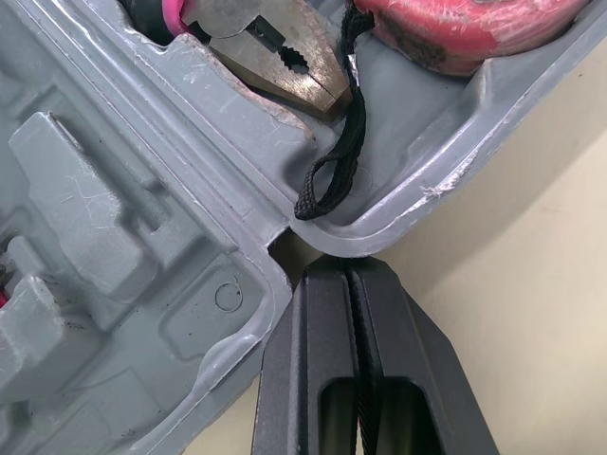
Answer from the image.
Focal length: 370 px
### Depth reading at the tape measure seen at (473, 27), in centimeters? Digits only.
8.1

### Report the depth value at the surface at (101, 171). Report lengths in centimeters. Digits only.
10.6

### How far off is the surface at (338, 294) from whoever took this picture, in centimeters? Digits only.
7.9

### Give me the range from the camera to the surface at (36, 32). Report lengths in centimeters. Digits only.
11.7

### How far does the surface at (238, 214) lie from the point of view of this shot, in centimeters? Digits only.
8.8

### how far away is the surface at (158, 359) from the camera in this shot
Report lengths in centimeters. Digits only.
10.0

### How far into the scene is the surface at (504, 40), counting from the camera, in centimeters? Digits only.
8.0

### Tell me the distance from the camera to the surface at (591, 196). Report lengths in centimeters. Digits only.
9.4

